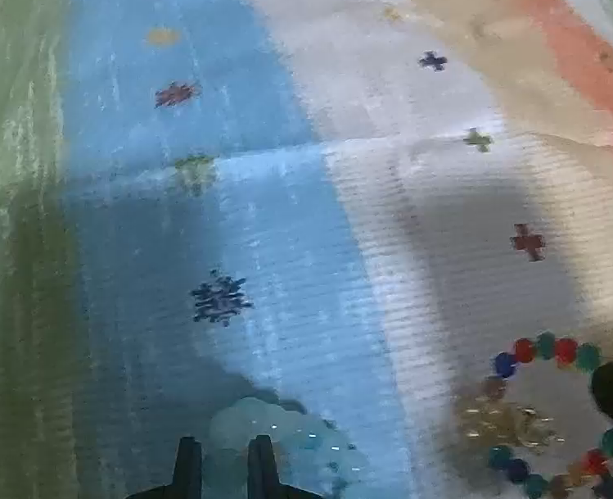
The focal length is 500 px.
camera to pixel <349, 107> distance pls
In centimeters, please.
24.5 cm.
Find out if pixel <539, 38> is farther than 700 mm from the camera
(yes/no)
No.
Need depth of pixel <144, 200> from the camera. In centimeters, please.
20.5 cm.
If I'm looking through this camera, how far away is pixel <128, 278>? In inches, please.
7.3 in.
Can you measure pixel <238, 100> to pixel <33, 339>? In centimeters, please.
14.7 cm.
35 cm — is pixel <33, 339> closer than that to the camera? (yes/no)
Yes.
